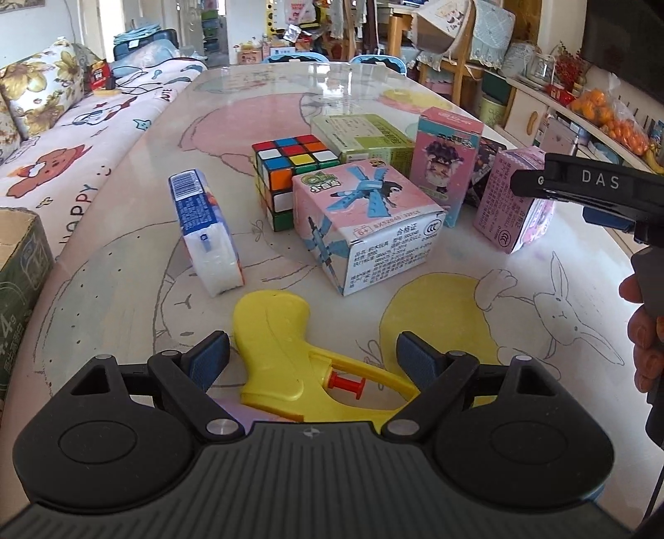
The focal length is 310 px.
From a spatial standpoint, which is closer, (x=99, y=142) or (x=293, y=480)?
(x=293, y=480)

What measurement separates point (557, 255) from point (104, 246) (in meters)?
0.385

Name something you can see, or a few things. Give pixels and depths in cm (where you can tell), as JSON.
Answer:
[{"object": "yellow water pistol", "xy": [291, 353]}, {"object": "pink dragonfly toy box", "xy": [365, 224], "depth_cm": 15.2}, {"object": "sofa", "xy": [62, 158], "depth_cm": 59.4}, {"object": "cardboard box", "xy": [17, 290]}, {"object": "pink-purple box", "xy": [511, 199], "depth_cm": 18.5}, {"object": "green box", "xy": [365, 137], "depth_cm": 22.7}]

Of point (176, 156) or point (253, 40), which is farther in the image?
point (253, 40)

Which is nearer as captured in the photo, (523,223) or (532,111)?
(523,223)

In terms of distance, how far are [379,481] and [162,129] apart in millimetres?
491

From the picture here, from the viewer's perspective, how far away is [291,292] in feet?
0.596

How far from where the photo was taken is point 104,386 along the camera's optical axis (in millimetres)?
75

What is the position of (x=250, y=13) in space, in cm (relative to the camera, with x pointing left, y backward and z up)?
(82.8, -292.3, 320.1)

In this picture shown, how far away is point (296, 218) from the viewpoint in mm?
202

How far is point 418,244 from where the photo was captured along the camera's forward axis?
17.5cm

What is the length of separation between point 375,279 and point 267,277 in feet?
0.215

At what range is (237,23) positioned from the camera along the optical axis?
9.867ft

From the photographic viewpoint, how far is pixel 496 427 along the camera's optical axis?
52mm

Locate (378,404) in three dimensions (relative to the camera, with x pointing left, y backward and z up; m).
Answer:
(-0.030, -0.133, -0.067)

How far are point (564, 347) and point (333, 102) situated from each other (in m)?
0.469

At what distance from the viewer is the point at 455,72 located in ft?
4.939

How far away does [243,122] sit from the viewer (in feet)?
1.282
